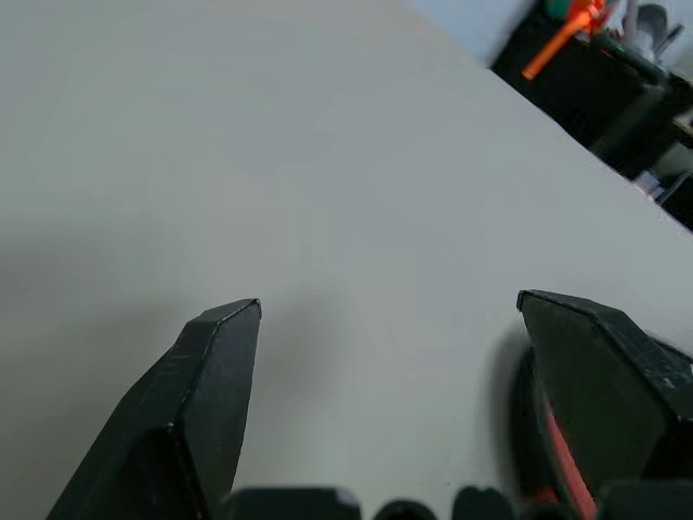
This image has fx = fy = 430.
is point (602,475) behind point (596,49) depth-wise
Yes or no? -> No
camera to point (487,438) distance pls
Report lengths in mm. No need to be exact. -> 177
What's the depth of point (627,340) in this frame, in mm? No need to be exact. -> 70
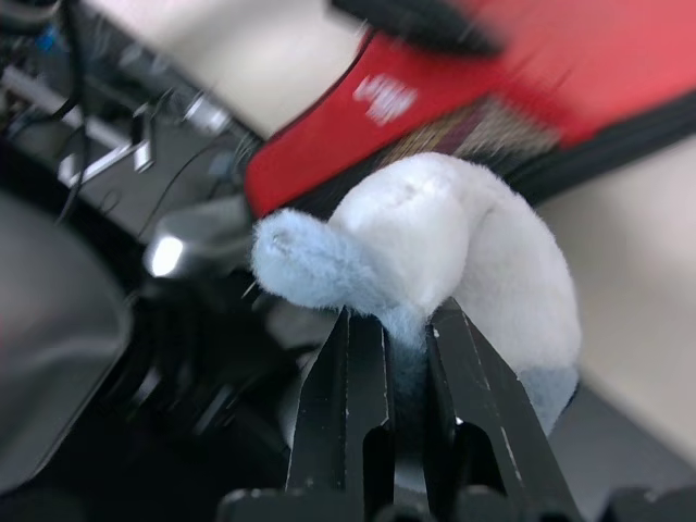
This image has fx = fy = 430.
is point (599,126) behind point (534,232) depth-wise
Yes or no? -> Yes
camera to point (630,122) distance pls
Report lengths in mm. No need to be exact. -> 161
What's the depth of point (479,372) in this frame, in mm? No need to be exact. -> 67
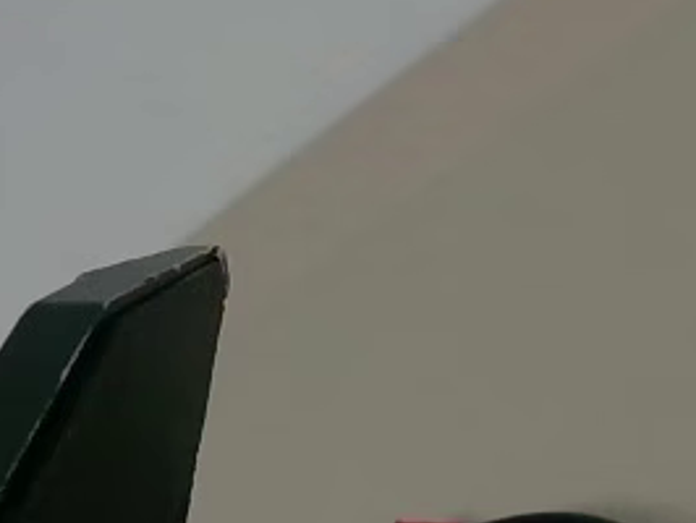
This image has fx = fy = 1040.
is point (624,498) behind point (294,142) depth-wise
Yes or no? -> No
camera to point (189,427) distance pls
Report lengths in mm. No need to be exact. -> 94
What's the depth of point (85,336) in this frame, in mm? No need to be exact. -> 76
